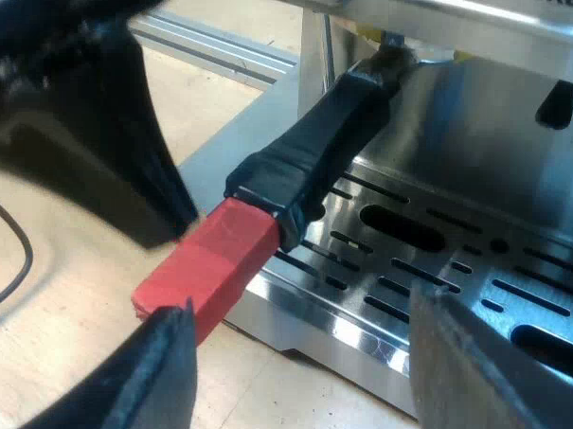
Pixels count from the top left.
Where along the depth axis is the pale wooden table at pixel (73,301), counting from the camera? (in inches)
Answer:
15.8 in.
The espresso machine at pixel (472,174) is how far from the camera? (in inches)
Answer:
Somewhere near 13.7 in.
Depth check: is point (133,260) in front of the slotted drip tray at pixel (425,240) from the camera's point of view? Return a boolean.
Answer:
false
